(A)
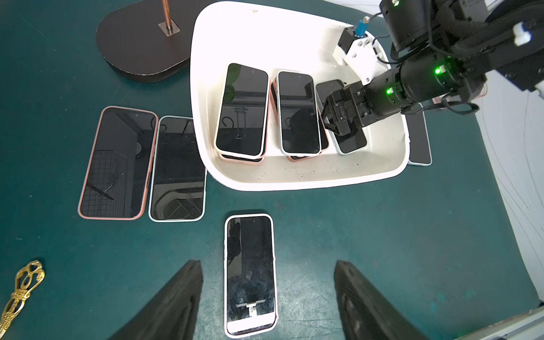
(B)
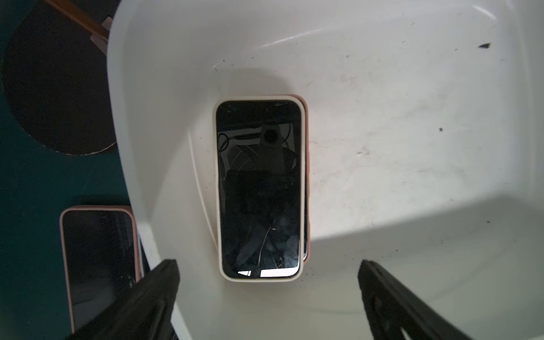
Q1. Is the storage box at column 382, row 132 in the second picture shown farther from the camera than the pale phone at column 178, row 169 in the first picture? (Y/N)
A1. N

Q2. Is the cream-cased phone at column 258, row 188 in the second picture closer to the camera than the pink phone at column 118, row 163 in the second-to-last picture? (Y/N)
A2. Y

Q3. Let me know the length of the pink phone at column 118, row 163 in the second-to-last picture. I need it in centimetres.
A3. 15.3

